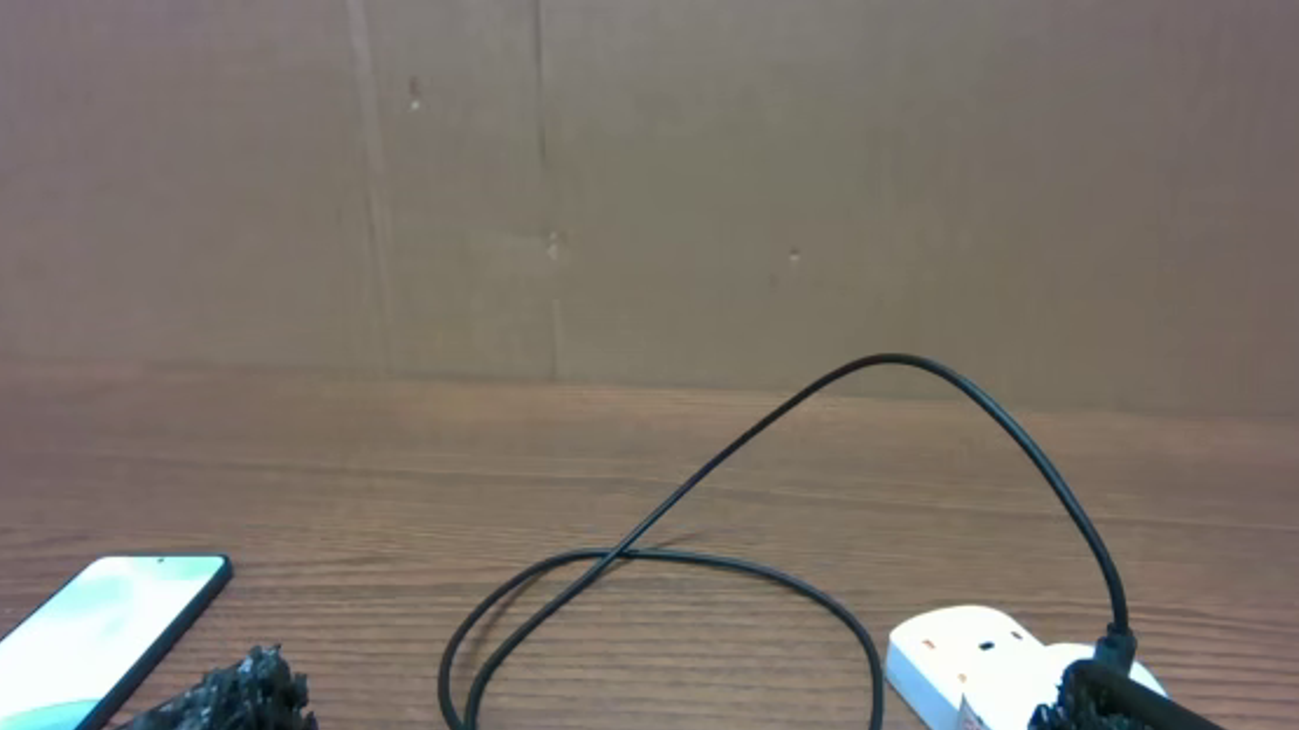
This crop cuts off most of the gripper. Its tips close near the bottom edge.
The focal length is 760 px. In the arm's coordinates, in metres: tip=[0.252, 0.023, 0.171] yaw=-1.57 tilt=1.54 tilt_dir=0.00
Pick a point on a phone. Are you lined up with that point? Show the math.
Phone: at (31, 700)
Where the gripper would land, going straight down: below the image
Offset right in the image ≈ -0.278 m
Offset up in the image ≈ 0.162 m
Image right, in the arm's axes = (cos(yaw), sin(yaw)) = (cos(-1.57), sin(-1.57)) = (0.001, -1.000)
Image up, in the arm's axes = (-sin(yaw), cos(yaw)) = (1.000, 0.001)
Move = offset right * image right + offset up * image up = -0.278 * (0.001, -1.000) + 0.162 * (1.000, 0.001) = (0.162, 0.278) m
Goal = tip + move = (0.252, 0.023) + (0.162, 0.278) = (0.414, 0.301) m
Length of the move = sqrt(0.162^2 + 0.278^2) = 0.322 m
Lined up (within 0.02 m)? 0.322 >= 0.02, so no
